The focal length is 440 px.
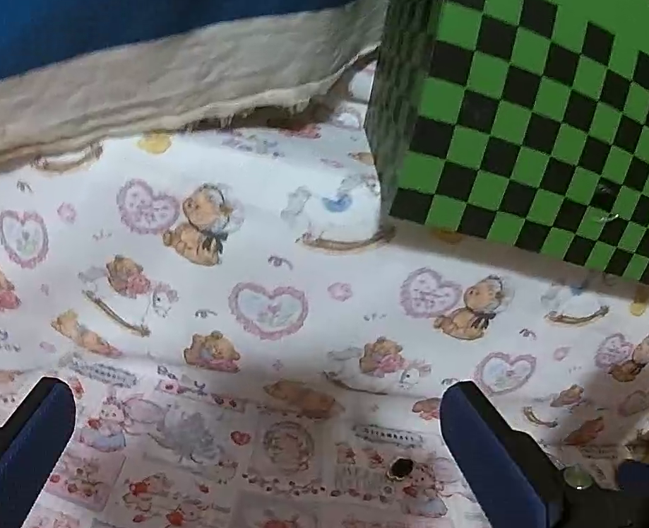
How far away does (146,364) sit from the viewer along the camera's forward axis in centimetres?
22.7

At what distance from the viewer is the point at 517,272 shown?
189 mm

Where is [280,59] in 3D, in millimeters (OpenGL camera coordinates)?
(-18, 92, -179)

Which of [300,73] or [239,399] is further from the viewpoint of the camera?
[239,399]

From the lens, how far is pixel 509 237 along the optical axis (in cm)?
15.9

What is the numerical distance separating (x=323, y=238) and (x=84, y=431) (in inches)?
6.26

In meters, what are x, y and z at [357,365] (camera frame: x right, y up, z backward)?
(0.017, -0.050, -0.214)

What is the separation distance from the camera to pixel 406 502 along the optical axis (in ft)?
0.660

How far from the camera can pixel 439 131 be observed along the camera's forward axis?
0.138 m

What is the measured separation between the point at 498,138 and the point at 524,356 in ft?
0.416

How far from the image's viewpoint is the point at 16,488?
63 millimetres

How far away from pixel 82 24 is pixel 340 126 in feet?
0.522

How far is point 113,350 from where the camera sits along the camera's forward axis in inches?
8.69

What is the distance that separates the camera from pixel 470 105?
0.133m

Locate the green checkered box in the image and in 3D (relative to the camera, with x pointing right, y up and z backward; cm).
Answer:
(568,95), at (8.8, 5.7, -12.8)

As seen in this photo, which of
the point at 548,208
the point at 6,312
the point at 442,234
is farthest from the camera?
the point at 6,312

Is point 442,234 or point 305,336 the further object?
point 305,336

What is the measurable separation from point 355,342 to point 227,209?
8.7 cm

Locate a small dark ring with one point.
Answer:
(400, 468)
